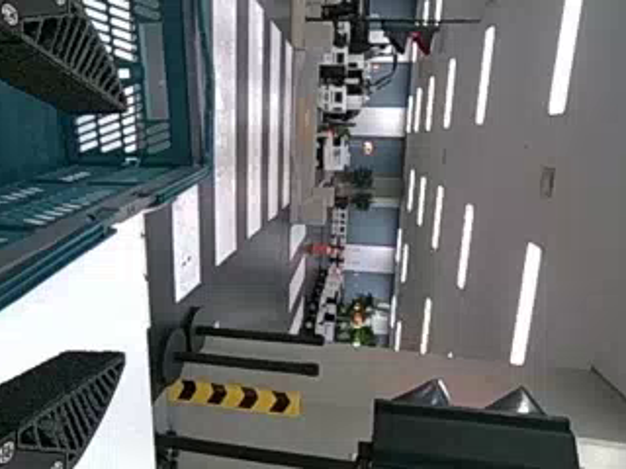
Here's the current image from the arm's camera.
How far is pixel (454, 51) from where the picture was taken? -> 7.91 m
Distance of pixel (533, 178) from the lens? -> 4.16 m
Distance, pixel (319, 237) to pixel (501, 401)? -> 9.18 m
